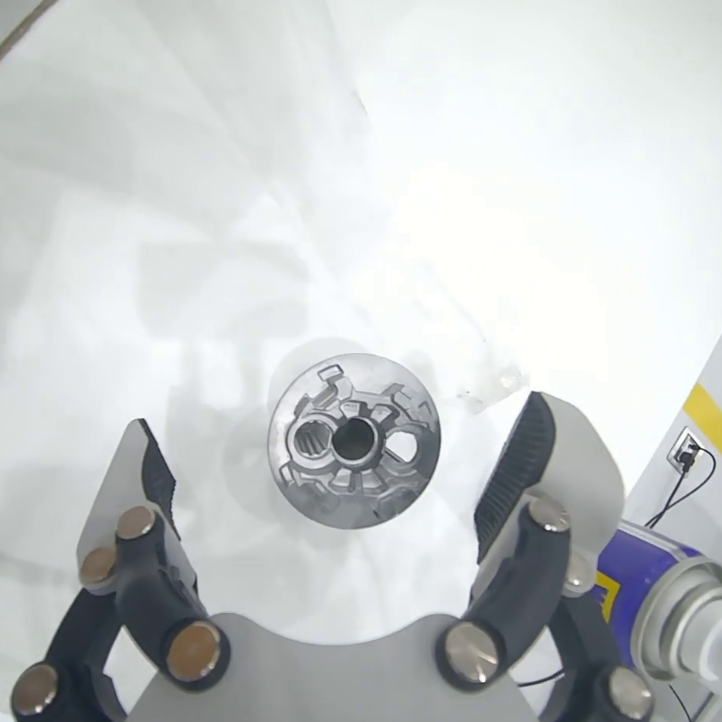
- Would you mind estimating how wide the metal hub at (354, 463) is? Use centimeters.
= 5.6
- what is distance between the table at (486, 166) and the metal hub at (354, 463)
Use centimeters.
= 15.9
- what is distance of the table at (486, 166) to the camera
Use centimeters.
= 17.9
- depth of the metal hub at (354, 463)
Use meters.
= 0.124
